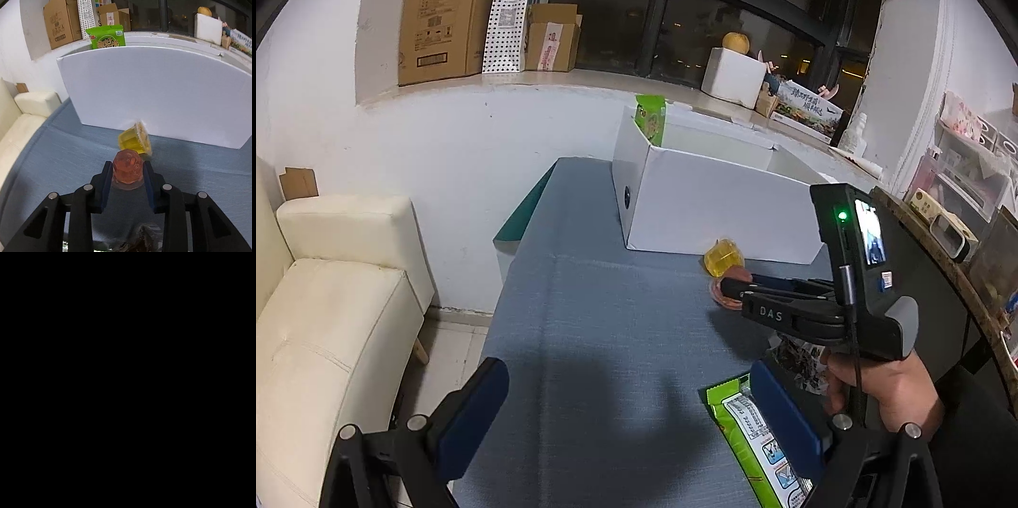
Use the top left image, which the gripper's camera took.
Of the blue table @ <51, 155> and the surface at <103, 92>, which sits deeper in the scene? Farther: the blue table @ <51, 155>
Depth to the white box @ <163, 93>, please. 11.4 cm or so.
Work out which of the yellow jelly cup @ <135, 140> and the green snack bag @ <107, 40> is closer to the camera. It's the yellow jelly cup.
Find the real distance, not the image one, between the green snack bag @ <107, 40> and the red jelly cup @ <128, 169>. They're about 22.1 cm apart.
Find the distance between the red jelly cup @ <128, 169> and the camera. Roughly 11.2 cm.
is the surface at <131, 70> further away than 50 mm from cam Yes
